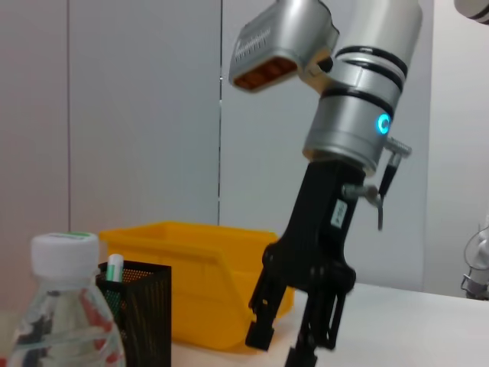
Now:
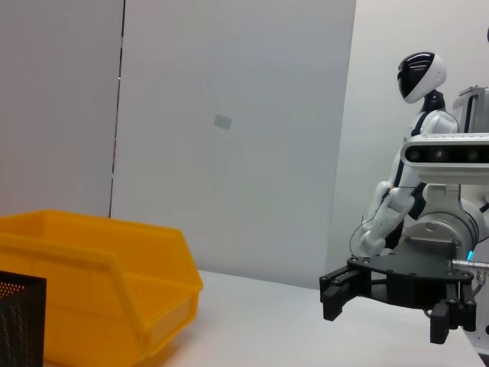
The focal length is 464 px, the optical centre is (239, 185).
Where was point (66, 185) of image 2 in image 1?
[182, 201]
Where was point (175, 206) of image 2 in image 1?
[274, 216]
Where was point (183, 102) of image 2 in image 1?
[277, 122]
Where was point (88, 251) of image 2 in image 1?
[200, 247]
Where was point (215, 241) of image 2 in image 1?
hidden
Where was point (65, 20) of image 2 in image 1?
[175, 64]
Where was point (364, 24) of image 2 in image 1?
[466, 25]
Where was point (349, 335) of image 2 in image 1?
[444, 329]
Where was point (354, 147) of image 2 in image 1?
[464, 152]
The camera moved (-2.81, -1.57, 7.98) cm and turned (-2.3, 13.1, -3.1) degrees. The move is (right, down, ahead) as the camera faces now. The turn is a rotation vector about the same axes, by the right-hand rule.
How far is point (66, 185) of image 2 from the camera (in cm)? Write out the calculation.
Same point in image 1: (182, 201)
Lens distortion: small
With the camera's turn undone = (182, 201) rotated by (2.3, -13.1, 3.1) degrees = (69, 176)
Disparity in y = 176 - 185 = -9 px, too small to triangulate
Depth ≈ 72.5 cm
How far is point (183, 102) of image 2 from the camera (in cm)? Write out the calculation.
Same point in image 1: (277, 122)
Lens distortion: small
With the camera's turn undone = (277, 122) rotated by (2.3, -13.1, 3.1) degrees = (174, 102)
Disparity in x = 174 - 183 = -9 px, too small to triangulate
Depth ≈ 82.6 cm
